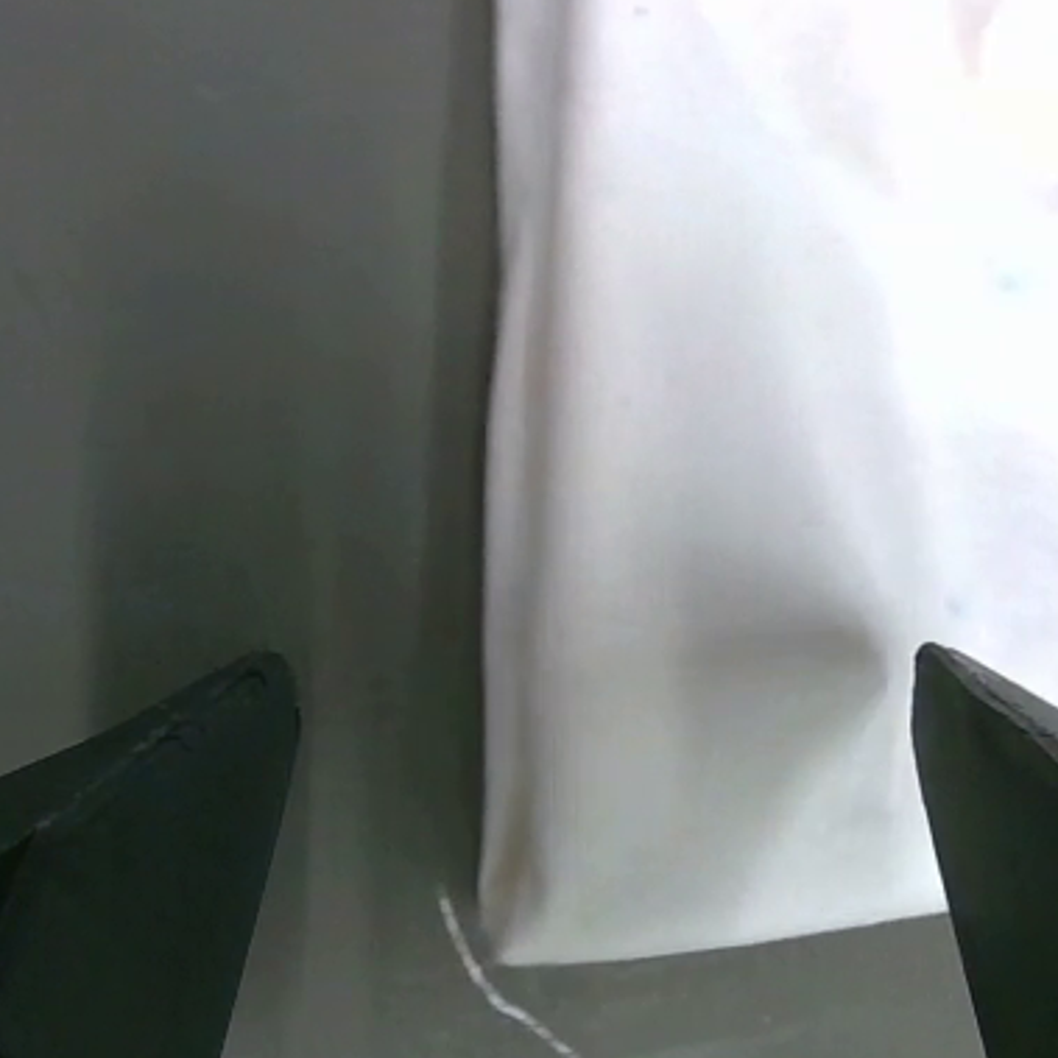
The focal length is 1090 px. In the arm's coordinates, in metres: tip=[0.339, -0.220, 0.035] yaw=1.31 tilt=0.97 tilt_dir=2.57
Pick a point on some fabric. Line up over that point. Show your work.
Fabric: pixel (981, 227)
Where the gripper would land: (581, 675)
Offset right in the picture ≈ 0.073 m
Offset up in the picture ≈ 0.072 m
Picture right, in the arm's axes = (cos(yaw), sin(yaw)) = (cos(1.31), sin(1.31)) = (0.258, 0.966)
Picture up, in the arm's axes = (-sin(yaw), cos(yaw)) = (-0.966, 0.258)
Move = offset right × picture right + offset up × picture up = 0.073 × (0.258, 0.966) + 0.072 × (-0.966, 0.258) = (-0.051, 0.089) m
New position = tip + move = (0.339, -0.220) + (-0.051, 0.089) = (0.288, -0.131) m
Length of the move = √((-0.051)² + 0.089²) = 0.103 m
Lined up before moving (within 0.02 m)? 0.103 ≥ 0.02, so no
